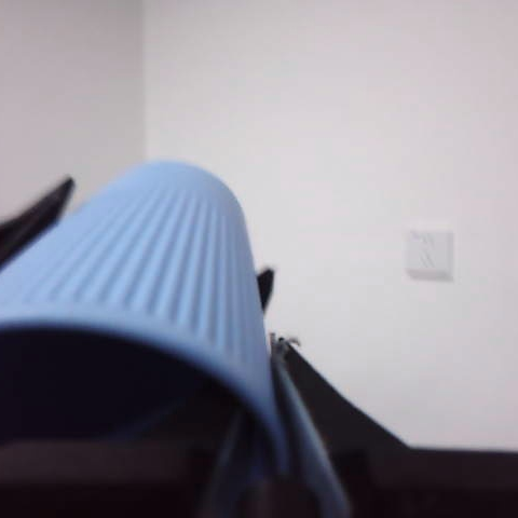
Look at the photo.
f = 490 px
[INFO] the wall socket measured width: 3.4 in
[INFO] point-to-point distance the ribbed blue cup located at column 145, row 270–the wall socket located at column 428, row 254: 34.5 in
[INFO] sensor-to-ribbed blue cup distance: 3.8 in
